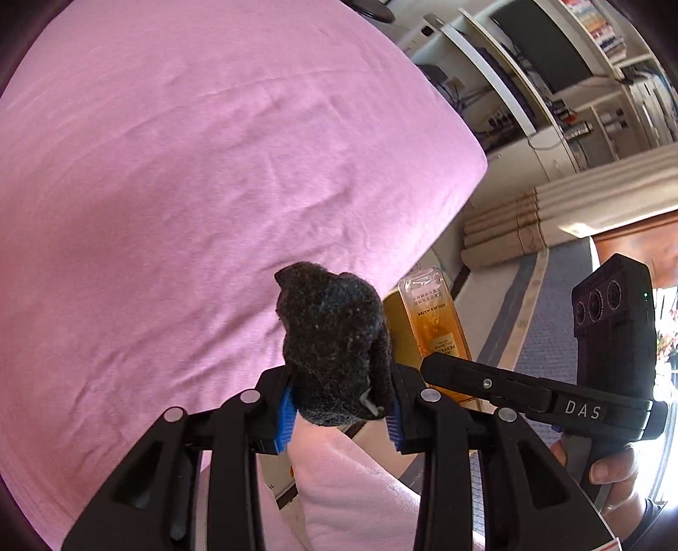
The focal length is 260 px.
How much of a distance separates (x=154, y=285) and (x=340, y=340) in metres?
0.24

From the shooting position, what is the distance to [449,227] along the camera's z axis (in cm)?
124.4

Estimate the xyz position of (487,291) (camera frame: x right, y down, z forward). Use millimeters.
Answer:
(598, 32, 936)

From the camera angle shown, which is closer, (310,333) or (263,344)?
(310,333)

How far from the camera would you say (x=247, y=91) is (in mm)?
288

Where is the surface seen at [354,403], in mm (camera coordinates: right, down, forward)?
(4, 36, 71)

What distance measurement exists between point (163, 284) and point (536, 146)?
1310mm

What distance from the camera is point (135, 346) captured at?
0.20m

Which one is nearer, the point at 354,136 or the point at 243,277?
the point at 243,277

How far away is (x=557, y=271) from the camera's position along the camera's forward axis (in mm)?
667

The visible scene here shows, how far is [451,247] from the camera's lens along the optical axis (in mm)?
1227

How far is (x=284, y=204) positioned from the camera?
0.30 m

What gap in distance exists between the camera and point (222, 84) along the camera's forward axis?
27.1 cm

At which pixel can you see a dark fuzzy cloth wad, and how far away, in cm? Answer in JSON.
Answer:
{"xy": [334, 343], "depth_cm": 7.4}

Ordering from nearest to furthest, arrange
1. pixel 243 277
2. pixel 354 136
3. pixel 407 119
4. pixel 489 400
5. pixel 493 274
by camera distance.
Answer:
pixel 489 400 → pixel 243 277 → pixel 354 136 → pixel 407 119 → pixel 493 274

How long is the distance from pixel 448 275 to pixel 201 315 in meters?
1.16

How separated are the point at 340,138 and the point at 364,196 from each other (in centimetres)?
10.1

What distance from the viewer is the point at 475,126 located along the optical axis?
1.19 meters
